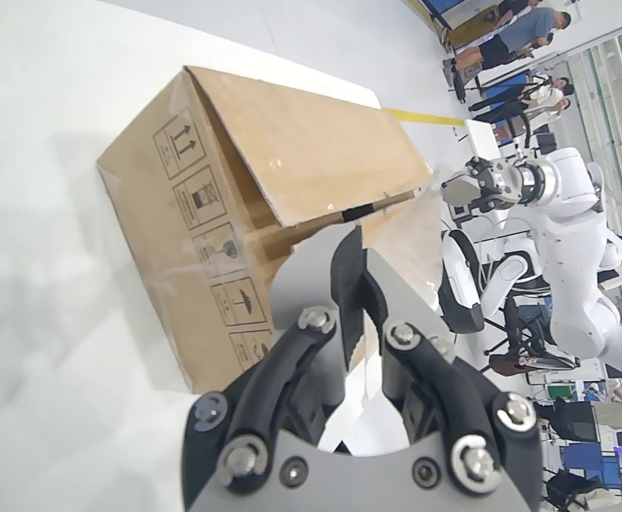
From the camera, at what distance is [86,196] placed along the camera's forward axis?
29.7 cm

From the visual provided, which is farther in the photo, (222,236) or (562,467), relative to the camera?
(562,467)

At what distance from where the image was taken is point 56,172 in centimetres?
28.4

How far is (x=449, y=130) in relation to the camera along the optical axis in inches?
141.07

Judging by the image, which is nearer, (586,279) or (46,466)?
(46,466)

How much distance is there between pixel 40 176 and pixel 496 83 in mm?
5223

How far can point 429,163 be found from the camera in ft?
9.345

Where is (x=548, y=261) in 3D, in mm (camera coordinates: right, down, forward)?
(422, 11, 501)

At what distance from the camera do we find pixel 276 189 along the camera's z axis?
0.196 metres

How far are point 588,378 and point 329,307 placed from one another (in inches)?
203.79

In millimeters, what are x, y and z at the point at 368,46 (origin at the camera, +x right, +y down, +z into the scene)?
(437, -1630, 2338)

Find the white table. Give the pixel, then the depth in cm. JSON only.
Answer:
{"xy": [31, 232], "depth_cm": 26.6}

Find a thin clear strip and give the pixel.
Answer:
(432, 192)

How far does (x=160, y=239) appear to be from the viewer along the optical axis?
272 millimetres

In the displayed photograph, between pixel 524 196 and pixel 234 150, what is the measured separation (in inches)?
16.77

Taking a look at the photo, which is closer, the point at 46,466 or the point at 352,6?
the point at 46,466

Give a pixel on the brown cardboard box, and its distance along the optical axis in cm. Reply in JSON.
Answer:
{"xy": [301, 135], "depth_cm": 24.4}

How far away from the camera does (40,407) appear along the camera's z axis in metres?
0.247

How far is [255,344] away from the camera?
0.231 m

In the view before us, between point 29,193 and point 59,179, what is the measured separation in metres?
0.025
